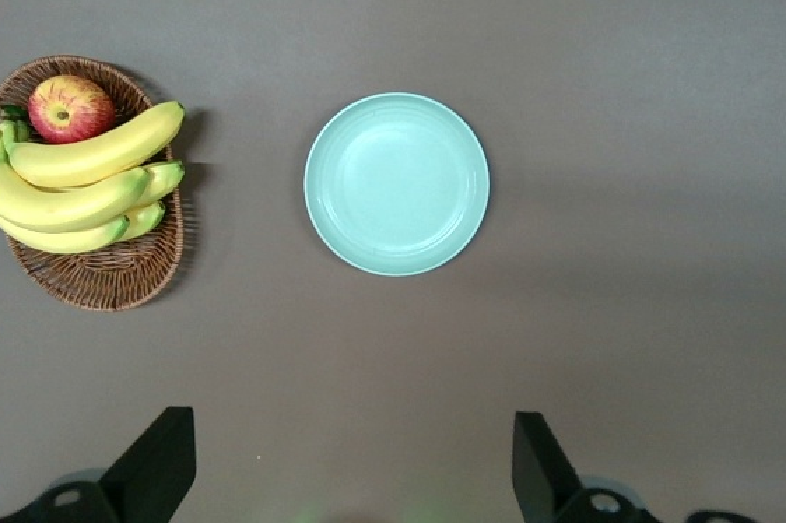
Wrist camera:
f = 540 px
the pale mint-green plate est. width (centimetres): 20
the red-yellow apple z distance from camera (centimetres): 53
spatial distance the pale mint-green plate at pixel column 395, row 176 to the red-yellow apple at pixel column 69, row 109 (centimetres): 33
